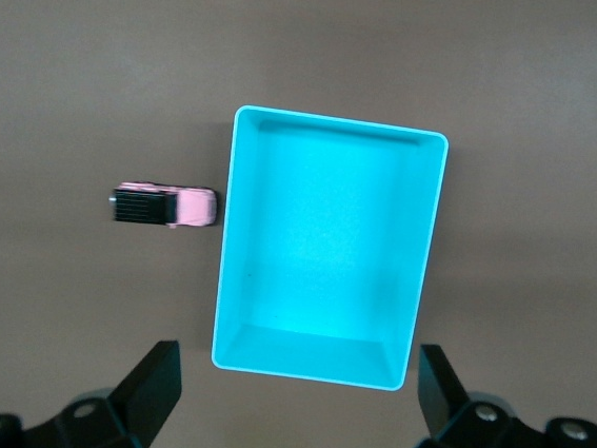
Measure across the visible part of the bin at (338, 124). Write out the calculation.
Physical span ~ 24.3 cm
Edge pixels: (222, 235), (426, 264)
Span in pixels = sqrt((426 - 222)**2 + (264 - 235)**2) = 206 px
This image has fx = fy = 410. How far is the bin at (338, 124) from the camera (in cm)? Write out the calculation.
Distance from the camera = focal length * physical span / span in pixels = 410 * 24.3 / 206 = 48.4 cm
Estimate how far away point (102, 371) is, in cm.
59.8
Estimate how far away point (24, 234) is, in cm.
56.8
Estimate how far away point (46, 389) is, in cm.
60.3
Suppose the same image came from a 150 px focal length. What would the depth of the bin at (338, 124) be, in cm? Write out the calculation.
Distance from the camera = focal length * physical span / span in pixels = 150 * 24.3 / 206 = 17.7 cm
